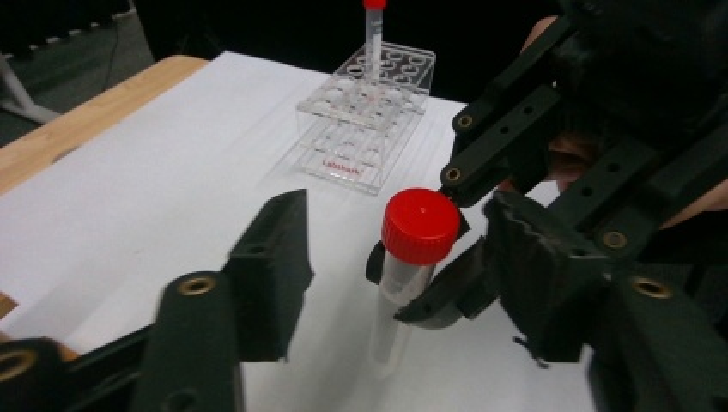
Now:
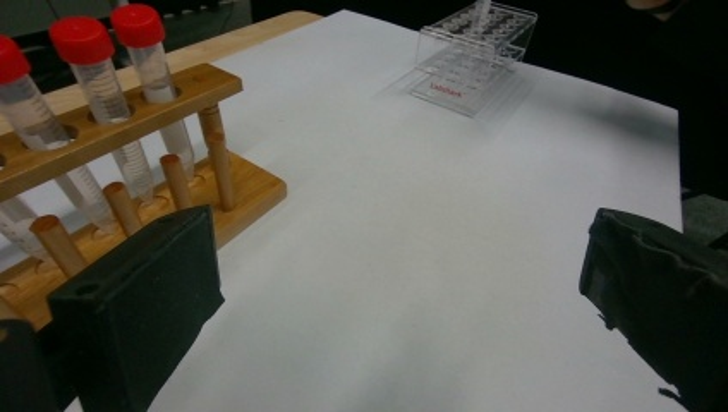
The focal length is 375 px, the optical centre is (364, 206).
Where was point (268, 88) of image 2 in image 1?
[124, 197]
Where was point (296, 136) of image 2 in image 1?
[156, 275]
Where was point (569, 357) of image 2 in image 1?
out of view
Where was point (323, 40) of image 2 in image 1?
[199, 104]
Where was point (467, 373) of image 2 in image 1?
out of view
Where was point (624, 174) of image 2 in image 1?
hidden
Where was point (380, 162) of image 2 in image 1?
hidden
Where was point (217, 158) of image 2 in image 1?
out of view
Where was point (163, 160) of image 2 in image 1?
out of view
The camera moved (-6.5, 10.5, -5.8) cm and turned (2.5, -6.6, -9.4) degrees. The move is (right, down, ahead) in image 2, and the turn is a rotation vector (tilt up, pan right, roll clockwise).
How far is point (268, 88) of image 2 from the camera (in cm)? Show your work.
Match in image 1: (124, 197)
Lens distortion: small
With the camera's turn undone = (124, 197) rotated by (-2.5, 6.6, 9.4) degrees = (184, 180)
Disparity in y = 180 - 88 = 92 px
Pixels from centre = 180 - 206 = -26 px
Depth = (focal length * move down - pixels from centre * move ahead) / disparity = (375 * 10.5 - (-26) * (-5.8)) / 92 = (3937.5 - 150.8) / 92 = 3786.7 / 92 = 41.2 cm
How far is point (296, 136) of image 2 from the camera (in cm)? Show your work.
Match in image 1: (156, 275)
Lens distortion: small
With the camera's turn undone = (156, 275) rotated by (-2.5, 6.6, 9.4) degrees = (199, 258)
Disparity in y = 258 - 136 = 122 px
Pixels from centre = 258 - 206 = 52 px
Depth = (focal length * move down - pixels from centre * move ahead) / disparity = (375 * 10.5 - 52 * (-5.8)) / 122 = (3937.5 - (-301.6)) / 122 = 4239.1 / 122 = 34.7 cm
